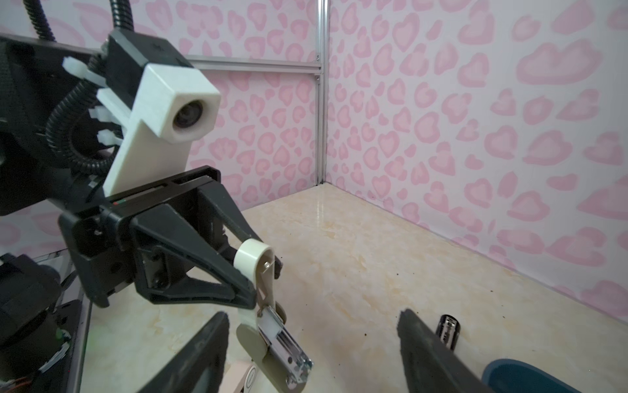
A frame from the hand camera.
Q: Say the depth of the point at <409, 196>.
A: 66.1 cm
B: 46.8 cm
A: A
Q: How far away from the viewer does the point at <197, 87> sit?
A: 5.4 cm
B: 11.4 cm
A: B
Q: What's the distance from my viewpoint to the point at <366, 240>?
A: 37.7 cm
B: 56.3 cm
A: B
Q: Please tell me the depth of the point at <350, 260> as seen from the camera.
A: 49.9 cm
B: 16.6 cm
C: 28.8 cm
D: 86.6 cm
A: A
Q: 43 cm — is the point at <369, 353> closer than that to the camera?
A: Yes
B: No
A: A
